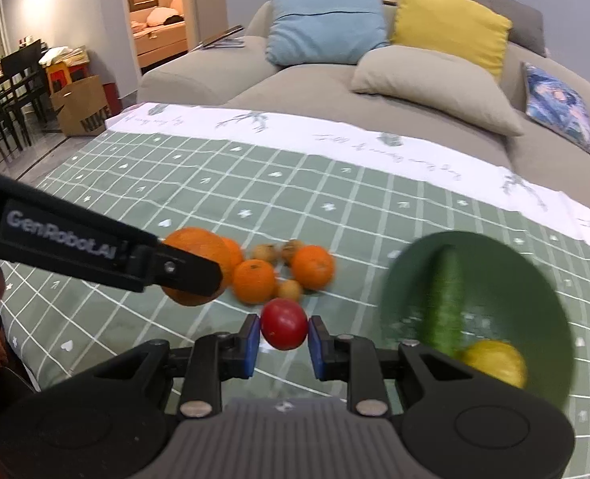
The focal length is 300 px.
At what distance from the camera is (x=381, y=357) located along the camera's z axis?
0.090 metres

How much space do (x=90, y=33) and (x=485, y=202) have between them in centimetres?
255.1

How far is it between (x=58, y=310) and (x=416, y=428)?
0.374m

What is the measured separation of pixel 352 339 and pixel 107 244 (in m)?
0.087

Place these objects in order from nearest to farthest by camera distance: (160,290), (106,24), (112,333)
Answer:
(112,333)
(160,290)
(106,24)

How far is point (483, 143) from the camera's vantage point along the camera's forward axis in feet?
1.838

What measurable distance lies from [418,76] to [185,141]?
0.557m

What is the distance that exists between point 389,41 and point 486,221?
2.791ft

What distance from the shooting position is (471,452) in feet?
0.120

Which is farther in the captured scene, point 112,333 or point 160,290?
point 160,290

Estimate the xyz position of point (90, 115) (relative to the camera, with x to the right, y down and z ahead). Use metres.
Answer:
(-1.275, -0.803, 1.444)

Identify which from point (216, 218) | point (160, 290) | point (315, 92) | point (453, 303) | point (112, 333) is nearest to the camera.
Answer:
point (453, 303)

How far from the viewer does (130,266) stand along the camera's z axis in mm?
77

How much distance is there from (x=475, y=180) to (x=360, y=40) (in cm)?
70.2

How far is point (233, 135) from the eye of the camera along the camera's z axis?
534 millimetres

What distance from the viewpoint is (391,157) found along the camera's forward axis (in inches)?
19.01

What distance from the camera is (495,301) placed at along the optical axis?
0.251 m

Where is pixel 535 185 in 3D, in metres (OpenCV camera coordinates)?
(0.496, -0.118, 0.464)

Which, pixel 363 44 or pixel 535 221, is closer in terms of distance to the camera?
pixel 535 221

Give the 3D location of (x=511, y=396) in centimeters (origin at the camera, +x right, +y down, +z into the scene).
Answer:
(5.1, 3.6, 4.9)

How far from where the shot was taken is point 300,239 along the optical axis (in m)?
0.345

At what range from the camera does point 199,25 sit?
2233 millimetres

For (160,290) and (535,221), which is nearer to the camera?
(160,290)
